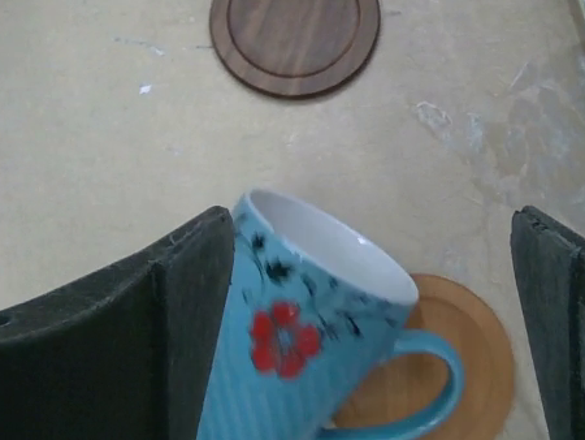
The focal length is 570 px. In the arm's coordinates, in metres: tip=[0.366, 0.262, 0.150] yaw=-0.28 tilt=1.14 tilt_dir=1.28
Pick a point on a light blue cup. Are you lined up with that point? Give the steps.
Light blue cup: pixel (324, 294)
Going straight down, the gripper lands at: (367, 250)
Error right in the image ≈ -0.015 m
Error up in the image ≈ -0.020 m
Image right, in the arm's axes = (cos(yaw), sin(yaw)) = (cos(-0.28), sin(-0.28)) = (0.961, -0.276)
Image up, in the arm's axes = (-sin(yaw), cos(yaw)) = (0.276, 0.961)
Move = error right · image right + error up · image up = -0.015 · (0.961, -0.276) + (-0.020) · (0.276, 0.961) = (-0.020, -0.015) m
Goal = tip + move = (0.366, 0.262) + (-0.020, -0.015) = (0.346, 0.247) m
Length of the move = √((-0.020)² + (-0.015)²) = 0.025 m
Lined up (within 0.02 m)? 0.025 ≥ 0.02, so no
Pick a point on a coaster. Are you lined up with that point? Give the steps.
Coaster: pixel (297, 1)
Going straight down, the gripper lands at: (367, 250)
Error right in the image ≈ -0.037 m
Error up in the image ≈ 0.131 m
Image right, in the arm's axes = (cos(yaw), sin(yaw)) = (cos(-0.28), sin(-0.28)) = (0.961, -0.276)
Image up, in the arm's axes = (-sin(yaw), cos(yaw)) = (0.276, 0.961)
Move = error right · image right + error up · image up = -0.037 · (0.961, -0.276) + 0.131 · (0.276, 0.961) = (0.001, 0.136) m
Goal = tip + move = (0.366, 0.262) + (0.001, 0.136) = (0.367, 0.398) m
Length of the move = √(0.001² + 0.136²) = 0.136 m
Lined up (within 0.02 m)? 0.136 ≥ 0.02, so no
